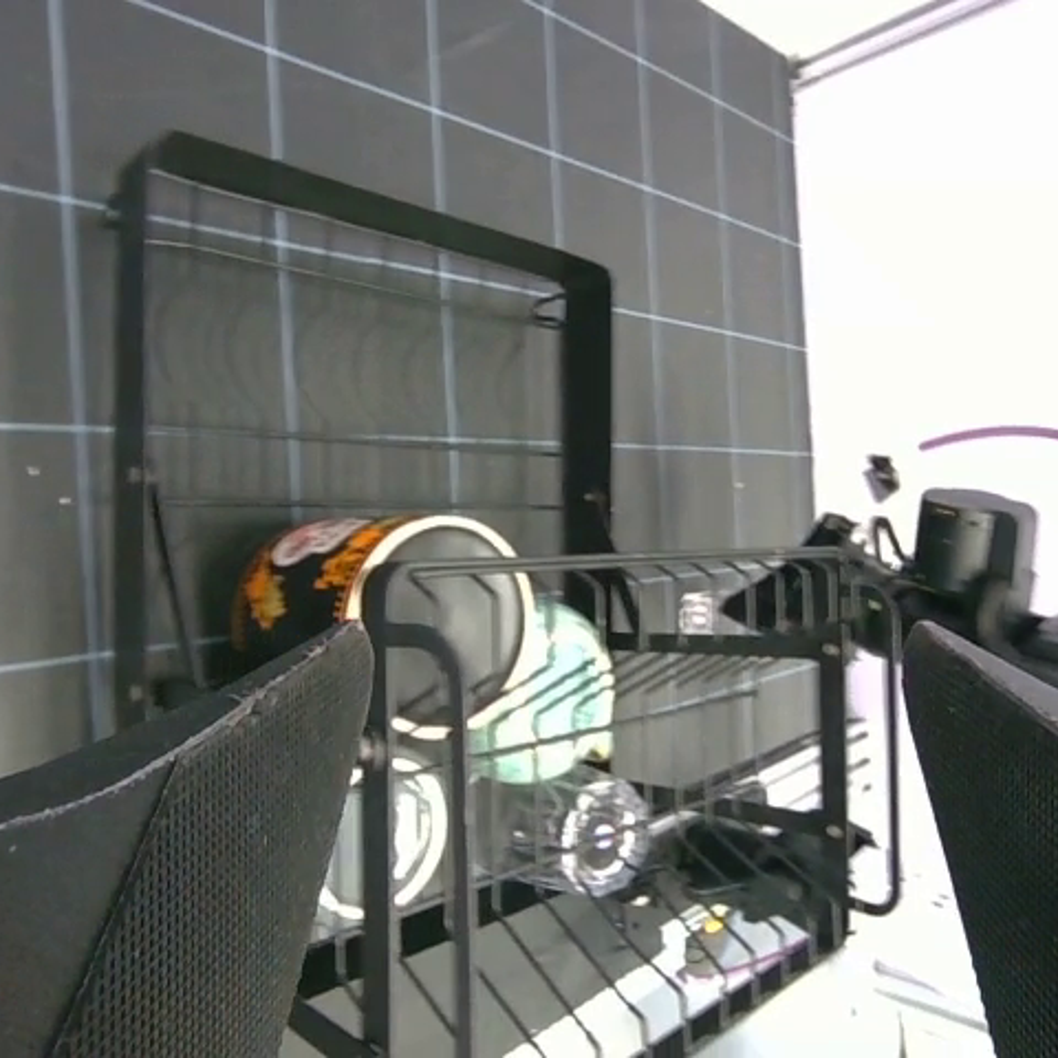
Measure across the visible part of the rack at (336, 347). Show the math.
Actual span ≈ 28.9 cm
Edges: (115, 429), (611, 429)
Span in the image = 611 - 115 = 496 px
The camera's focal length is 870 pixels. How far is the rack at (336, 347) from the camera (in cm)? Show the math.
Depth = focal length · actual span / span in the image = 870 · 28.9 / 496 = 50.7 cm
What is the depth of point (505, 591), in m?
0.42
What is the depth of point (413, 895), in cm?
41.3
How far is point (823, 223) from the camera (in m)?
0.92
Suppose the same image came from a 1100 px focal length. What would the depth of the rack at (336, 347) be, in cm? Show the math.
Depth = focal length · actual span / span in the image = 1100 · 28.9 / 496 = 64.1 cm
